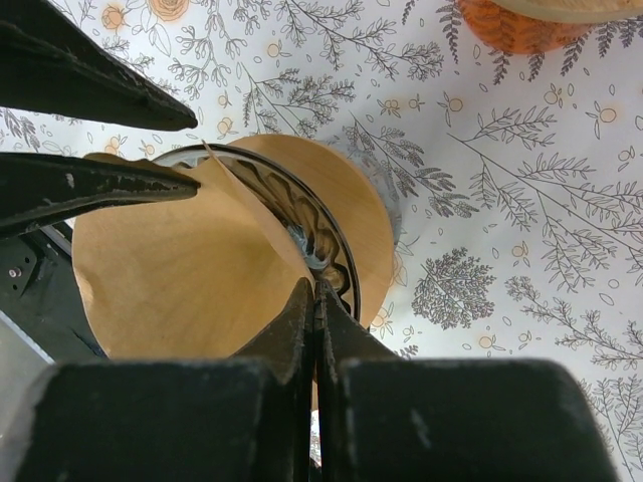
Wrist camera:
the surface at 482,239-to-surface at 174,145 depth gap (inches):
2
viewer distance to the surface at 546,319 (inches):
11
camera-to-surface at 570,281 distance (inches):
10
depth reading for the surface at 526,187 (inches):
10
